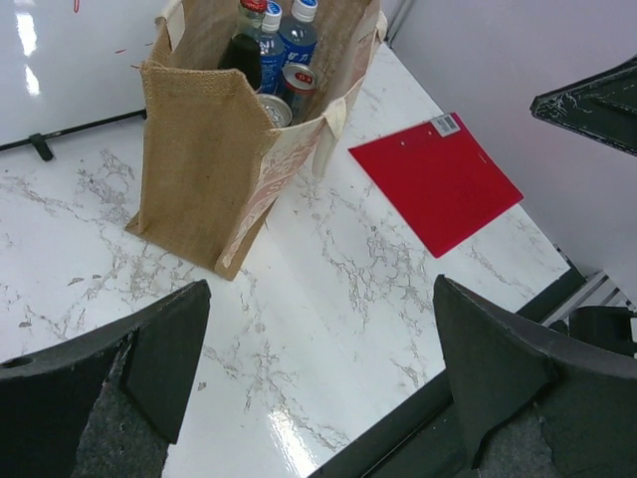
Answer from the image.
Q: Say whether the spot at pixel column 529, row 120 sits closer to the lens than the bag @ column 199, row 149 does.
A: No
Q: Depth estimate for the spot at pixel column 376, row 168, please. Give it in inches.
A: Roughly 27.0 in
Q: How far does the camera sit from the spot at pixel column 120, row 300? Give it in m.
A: Roughly 0.438 m
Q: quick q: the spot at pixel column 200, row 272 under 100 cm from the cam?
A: Yes
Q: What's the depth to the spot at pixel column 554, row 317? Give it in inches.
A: Roughly 26.1 in
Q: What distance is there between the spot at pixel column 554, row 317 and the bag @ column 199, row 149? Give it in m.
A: Roughly 0.630 m
